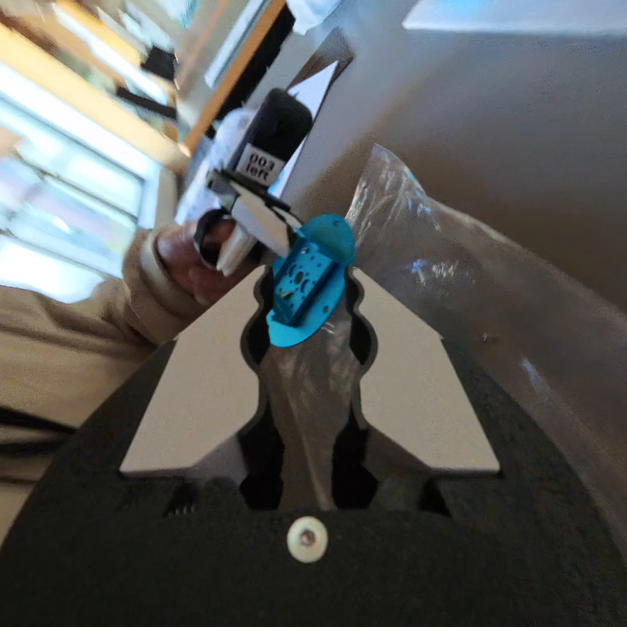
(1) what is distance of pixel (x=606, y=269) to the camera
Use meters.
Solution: 0.144 meters.
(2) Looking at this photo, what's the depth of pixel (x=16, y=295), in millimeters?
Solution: 375 millimeters.
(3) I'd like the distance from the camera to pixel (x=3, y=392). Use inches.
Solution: 10.8 inches.
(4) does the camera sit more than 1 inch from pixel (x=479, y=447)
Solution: Yes.
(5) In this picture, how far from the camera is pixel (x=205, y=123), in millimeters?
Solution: 993 millimeters.
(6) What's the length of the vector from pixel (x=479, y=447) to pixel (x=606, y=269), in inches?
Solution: 5.1 inches.
